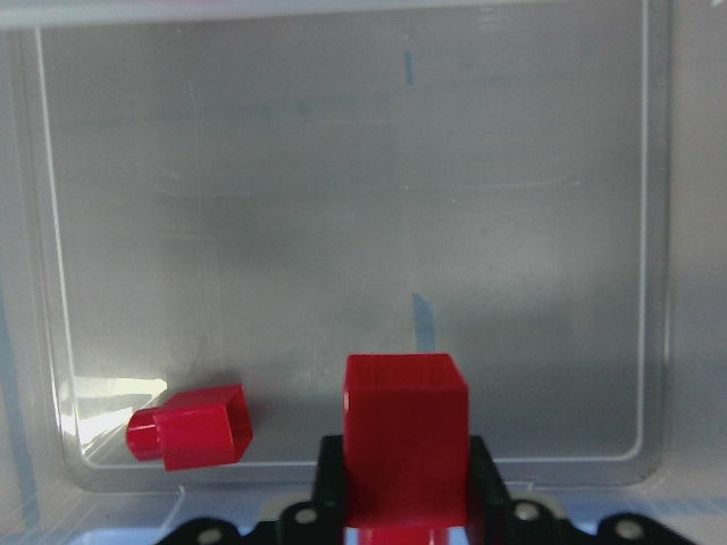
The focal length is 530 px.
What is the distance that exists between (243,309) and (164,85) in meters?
0.122

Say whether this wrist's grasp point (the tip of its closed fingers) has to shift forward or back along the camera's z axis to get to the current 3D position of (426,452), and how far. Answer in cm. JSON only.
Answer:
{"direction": "back", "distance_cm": 2.1}

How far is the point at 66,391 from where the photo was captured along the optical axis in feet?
0.951

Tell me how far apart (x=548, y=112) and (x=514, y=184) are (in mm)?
38

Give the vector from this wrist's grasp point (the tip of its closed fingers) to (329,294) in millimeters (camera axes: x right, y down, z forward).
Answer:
(-32, -46, 116)

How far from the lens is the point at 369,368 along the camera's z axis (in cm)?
15.2

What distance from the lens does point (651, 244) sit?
26.5cm

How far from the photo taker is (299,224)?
0.273 m

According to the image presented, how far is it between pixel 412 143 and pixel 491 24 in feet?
0.225

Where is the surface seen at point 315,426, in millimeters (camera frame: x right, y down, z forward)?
(-29, 84, 284)

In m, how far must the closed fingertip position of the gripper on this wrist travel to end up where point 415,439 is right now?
0.025

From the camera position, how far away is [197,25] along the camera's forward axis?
264 millimetres

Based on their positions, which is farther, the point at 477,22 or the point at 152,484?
the point at 152,484

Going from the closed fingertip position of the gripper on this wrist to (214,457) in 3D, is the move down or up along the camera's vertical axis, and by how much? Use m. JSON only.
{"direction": "down", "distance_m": 0.031}

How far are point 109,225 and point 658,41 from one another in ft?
0.958

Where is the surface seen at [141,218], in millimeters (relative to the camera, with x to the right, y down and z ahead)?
(-120, -28, 277)

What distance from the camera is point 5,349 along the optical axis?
11.35 inches

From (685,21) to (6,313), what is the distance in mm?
381

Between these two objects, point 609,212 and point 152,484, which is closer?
point 609,212

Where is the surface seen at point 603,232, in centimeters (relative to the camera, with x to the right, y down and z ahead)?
(11.9, -2.0, 26.6)

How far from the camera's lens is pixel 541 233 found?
26.7 cm

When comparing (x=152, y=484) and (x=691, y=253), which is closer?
(x=691, y=253)

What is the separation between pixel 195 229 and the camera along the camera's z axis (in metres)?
0.276

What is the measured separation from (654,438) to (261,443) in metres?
0.209

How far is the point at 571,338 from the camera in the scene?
27.2cm
